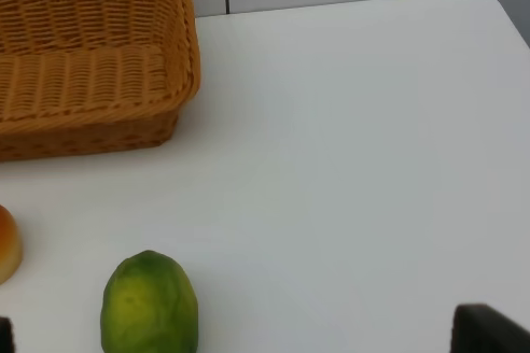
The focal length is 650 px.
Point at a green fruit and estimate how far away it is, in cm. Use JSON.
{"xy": [150, 319], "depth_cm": 36.9}
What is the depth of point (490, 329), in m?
0.104
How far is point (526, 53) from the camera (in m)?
0.593
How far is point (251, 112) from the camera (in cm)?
57.1
